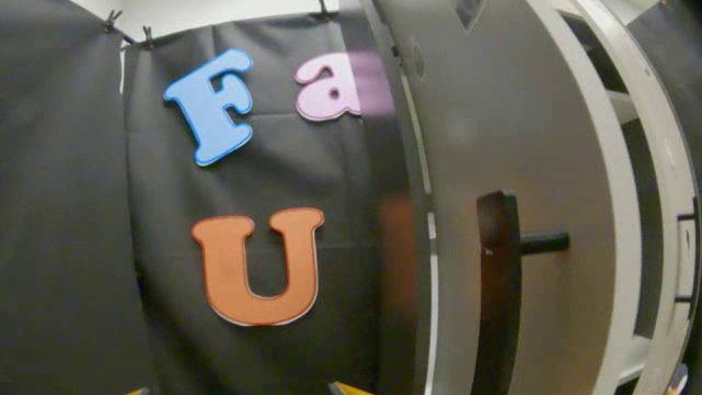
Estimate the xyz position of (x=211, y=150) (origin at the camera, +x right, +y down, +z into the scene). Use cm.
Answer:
(-34.1, -14.0, 82.3)

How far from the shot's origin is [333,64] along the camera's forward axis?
88.1 cm

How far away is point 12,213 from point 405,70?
0.66 meters

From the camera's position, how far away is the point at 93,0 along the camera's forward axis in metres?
1.03

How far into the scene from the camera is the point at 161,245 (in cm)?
75.9

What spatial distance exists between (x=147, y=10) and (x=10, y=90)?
1162mm

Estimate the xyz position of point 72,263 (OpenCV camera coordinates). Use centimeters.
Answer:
(-53.0, 13.7, 50.7)

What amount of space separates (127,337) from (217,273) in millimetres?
285

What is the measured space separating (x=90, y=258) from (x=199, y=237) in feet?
0.92

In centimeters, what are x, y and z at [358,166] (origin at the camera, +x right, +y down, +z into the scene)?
(2.1, -8.5, 84.5)

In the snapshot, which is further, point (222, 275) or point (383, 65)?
point (222, 275)

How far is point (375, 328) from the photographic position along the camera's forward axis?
80.1 centimetres

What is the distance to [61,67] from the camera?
1.718 ft

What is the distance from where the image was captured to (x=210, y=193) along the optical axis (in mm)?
813

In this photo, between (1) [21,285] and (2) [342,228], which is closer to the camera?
(1) [21,285]

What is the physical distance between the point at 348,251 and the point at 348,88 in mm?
465

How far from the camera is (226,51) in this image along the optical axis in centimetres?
85.4

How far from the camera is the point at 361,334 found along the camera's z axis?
0.80 meters

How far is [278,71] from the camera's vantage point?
0.87 metres

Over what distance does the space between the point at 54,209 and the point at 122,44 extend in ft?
2.12

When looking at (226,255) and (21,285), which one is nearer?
(21,285)
